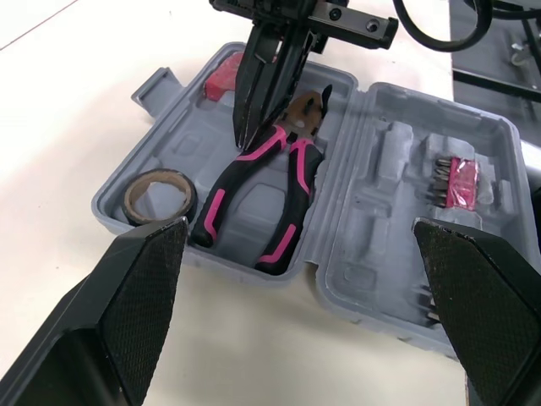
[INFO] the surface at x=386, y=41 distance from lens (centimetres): 16.8
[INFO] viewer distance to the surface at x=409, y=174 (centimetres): 22.6
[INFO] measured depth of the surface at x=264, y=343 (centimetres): 15.9
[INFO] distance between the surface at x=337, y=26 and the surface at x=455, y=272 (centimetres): 14.5
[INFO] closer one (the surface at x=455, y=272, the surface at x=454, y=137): surface at x=455, y=272
